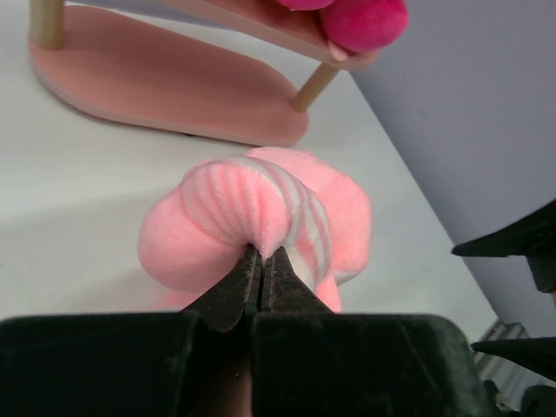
Judging by eye, the pale pink pig at (x=253, y=213) is 13.1 cm from the camera.
Between the spot at pixel (x=466, y=49) and the shelf at (x=166, y=87), the one closer to the camera is the shelf at (x=166, y=87).
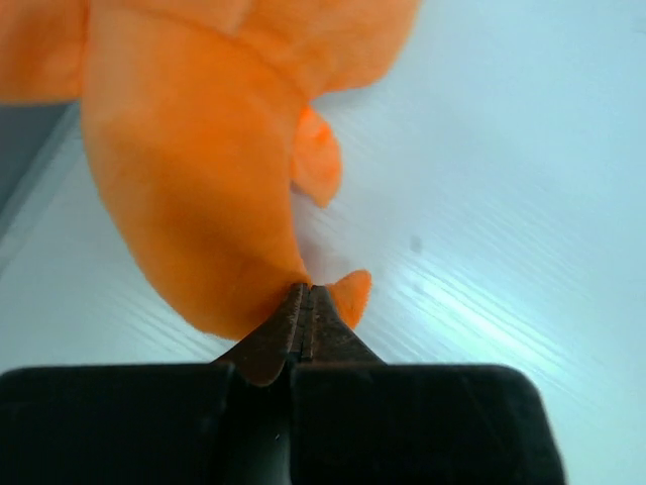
Judging by eye, the spot at pixel (x=82, y=408) is 3.2 cm from the camera.
Between the orange monster at (x=191, y=171) and the spot at pixel (x=605, y=165), the one closer to the camera is the orange monster at (x=191, y=171).
